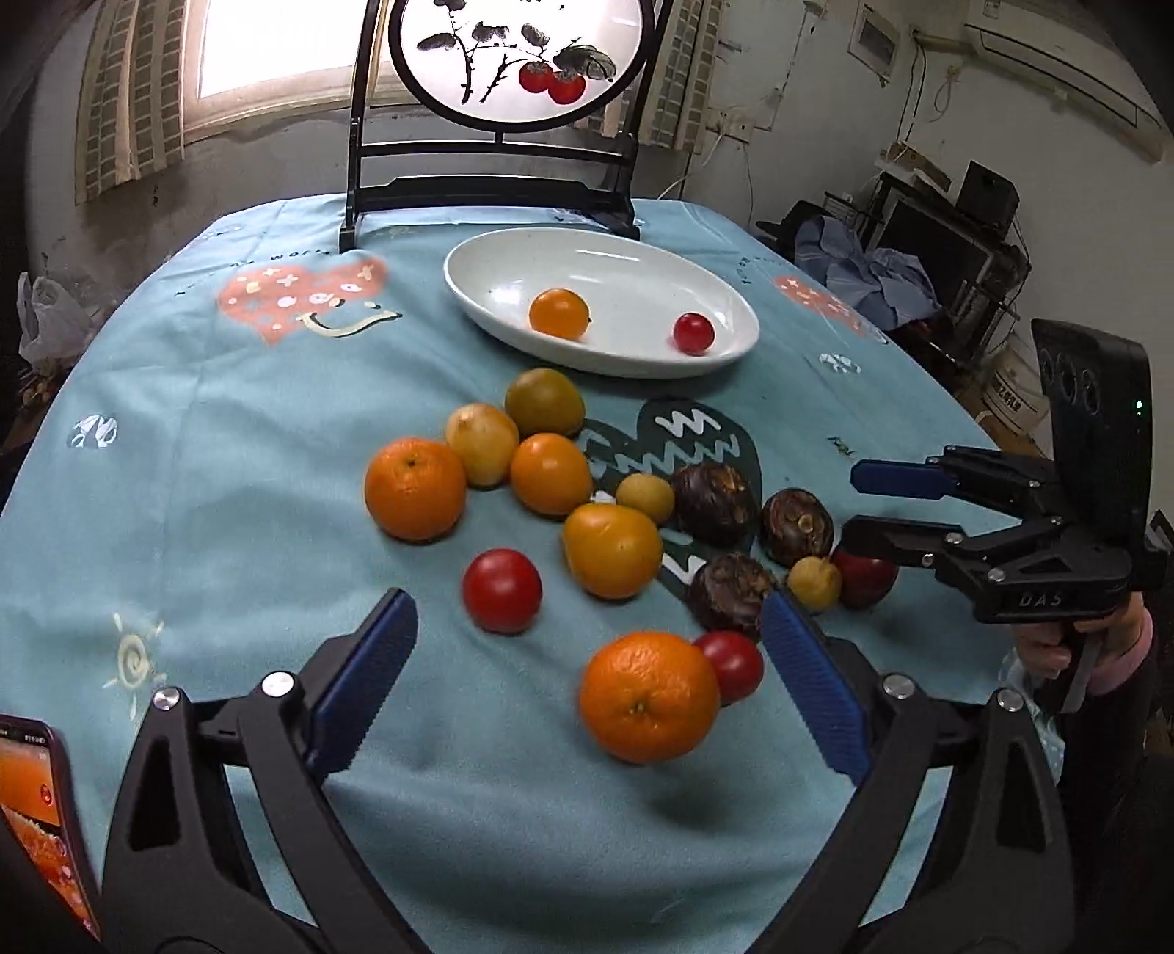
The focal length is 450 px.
**Compute the depth of the light blue cloth at x=246, y=534 in camera coordinates.**
158 millimeters

**Compute the depth of the big orange at x=650, y=697 in camera coordinates.**
119 millimeters

**Compute the depth of the red tomato at x=503, y=584 in camera coordinates.**
152 millimeters

**the red tomato at x=503, y=584 how wide**
29 millimeters

